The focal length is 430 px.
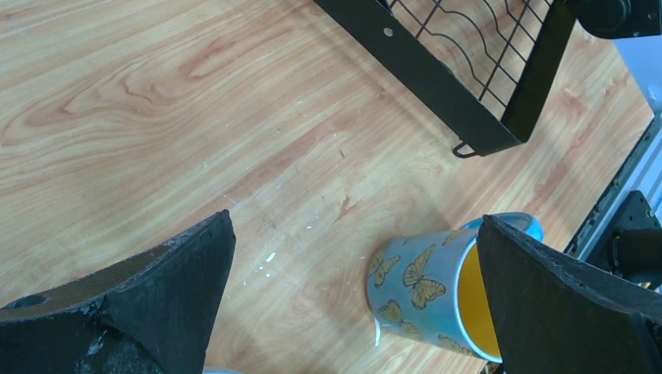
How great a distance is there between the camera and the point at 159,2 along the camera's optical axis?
0.320 meters

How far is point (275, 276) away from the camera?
326 mm

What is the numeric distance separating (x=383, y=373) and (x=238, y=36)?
29.8cm

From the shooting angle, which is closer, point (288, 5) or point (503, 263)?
point (503, 263)

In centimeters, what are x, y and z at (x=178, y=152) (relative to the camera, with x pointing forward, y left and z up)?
(31.0, 10.9, 2.5)

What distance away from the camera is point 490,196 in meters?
0.431

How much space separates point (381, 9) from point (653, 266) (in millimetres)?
416

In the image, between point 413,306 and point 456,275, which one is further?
point 413,306

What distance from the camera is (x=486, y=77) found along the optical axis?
45.7cm

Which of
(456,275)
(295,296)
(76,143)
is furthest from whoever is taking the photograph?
(295,296)

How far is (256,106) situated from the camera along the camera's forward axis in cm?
34.0

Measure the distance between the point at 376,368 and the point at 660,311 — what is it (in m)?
0.310

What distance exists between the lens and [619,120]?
1.831 feet

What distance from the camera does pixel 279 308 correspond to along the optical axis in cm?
32.3

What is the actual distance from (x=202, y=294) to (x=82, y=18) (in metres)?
0.265

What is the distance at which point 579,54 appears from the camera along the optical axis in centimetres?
54.3

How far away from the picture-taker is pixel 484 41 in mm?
465

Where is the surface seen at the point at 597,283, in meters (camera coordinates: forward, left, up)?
(0.084, -0.055, -0.020)

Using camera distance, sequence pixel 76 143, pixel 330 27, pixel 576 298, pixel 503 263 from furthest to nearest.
pixel 330 27, pixel 76 143, pixel 503 263, pixel 576 298

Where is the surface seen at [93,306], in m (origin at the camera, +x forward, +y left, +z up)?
(0.074, 0.039, -0.020)

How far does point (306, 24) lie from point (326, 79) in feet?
0.170

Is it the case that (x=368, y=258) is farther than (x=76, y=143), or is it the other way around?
(x=368, y=258)

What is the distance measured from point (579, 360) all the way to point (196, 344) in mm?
94
